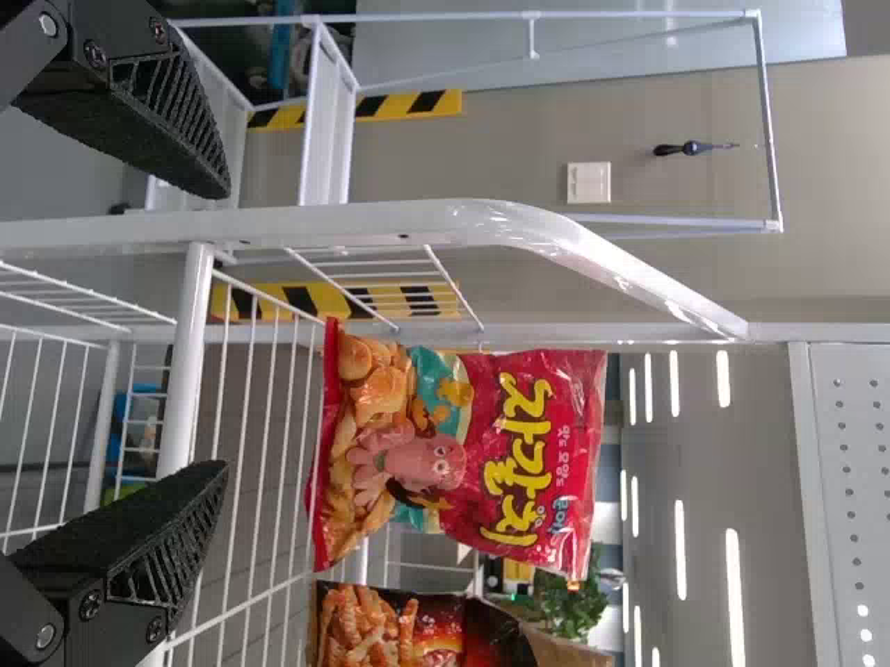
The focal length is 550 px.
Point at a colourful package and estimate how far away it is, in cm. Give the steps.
Pixel: (477, 438)
Edge pixels: (319, 444), (594, 467)
Size in pixels = sqrt((594 - 319)^2 + (467 - 444)^2) = 276 px
Real size: about 20.3 cm
Distance = focal length * real size / size in pixels = 550 * 20.3 / 276 = 40.5 cm
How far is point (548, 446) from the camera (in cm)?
39.5
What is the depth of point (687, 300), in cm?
34.1
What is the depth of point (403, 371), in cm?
39.7
